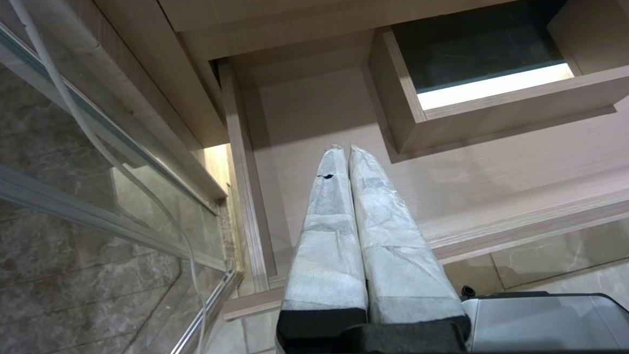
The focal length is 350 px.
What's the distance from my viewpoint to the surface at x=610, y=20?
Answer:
I'd estimate 59.5 centimetres.
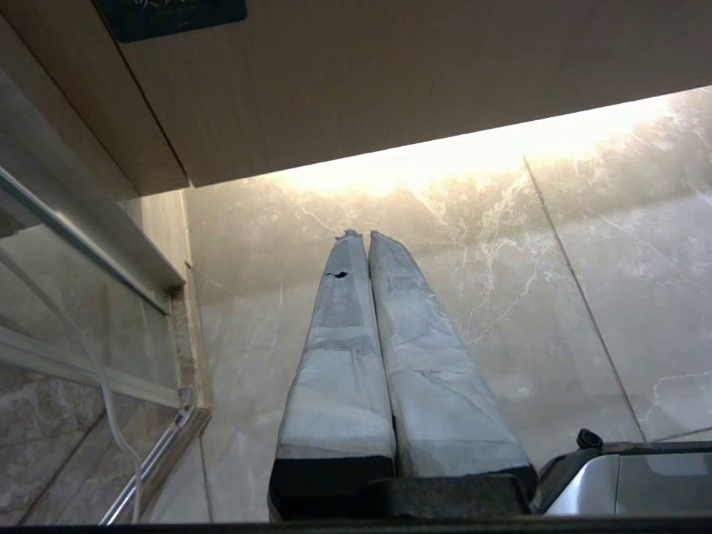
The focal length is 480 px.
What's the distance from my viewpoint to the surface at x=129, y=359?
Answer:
I'd estimate 46.4 centimetres.
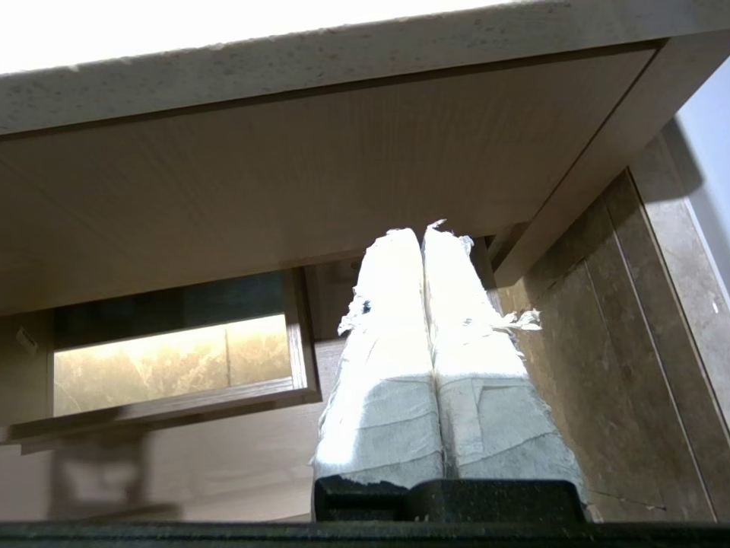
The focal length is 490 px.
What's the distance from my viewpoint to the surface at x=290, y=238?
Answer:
I'd estimate 48.6 centimetres.
